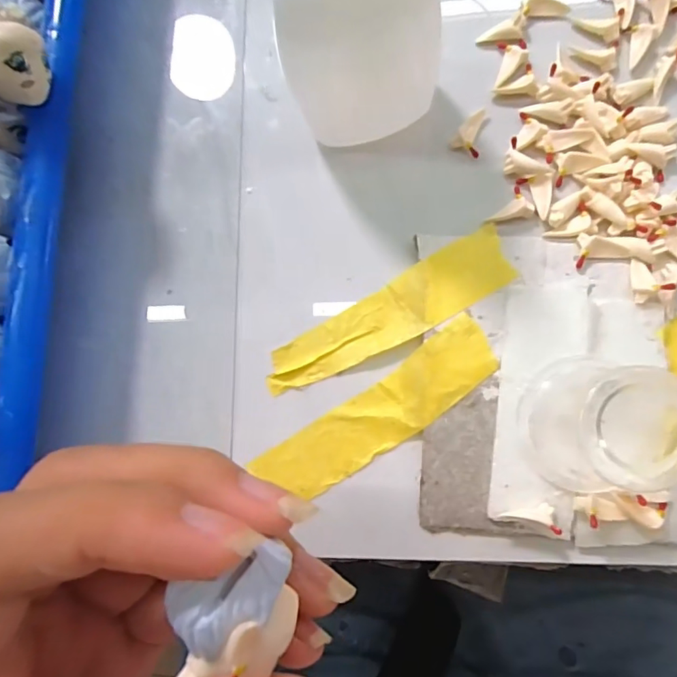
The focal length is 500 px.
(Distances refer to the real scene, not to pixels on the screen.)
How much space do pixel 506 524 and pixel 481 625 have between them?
0.211 m

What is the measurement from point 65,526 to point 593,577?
32.7 centimetres

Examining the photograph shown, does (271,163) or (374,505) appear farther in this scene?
(271,163)

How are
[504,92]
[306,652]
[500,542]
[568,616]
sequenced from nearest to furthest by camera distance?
1. [306,652]
2. [500,542]
3. [504,92]
4. [568,616]

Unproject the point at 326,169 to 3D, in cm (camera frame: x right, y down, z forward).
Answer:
(-0.4, -5.7, 17.0)

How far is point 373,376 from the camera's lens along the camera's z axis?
0.156 meters

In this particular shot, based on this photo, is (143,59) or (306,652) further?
(143,59)

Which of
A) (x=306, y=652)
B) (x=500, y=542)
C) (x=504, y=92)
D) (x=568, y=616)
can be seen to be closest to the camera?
(x=306, y=652)

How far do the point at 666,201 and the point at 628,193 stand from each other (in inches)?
0.46

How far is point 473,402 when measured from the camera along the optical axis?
149mm

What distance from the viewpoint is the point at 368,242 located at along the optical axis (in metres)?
0.164

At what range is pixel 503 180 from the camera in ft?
0.531

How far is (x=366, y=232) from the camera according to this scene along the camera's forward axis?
0.538 feet

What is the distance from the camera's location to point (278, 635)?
0.298 feet

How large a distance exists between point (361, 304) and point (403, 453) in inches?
1.92

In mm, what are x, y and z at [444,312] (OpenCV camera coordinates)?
(33, -8, 154)

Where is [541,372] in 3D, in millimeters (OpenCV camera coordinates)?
(59, 10, 144)

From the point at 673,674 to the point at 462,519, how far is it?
25.7 cm

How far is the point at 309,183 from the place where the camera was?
0.170 meters

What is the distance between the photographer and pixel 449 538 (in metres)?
0.147

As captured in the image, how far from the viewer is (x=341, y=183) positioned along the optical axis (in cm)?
16.8

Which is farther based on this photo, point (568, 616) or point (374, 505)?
point (568, 616)

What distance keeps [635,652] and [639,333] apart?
24.1 cm
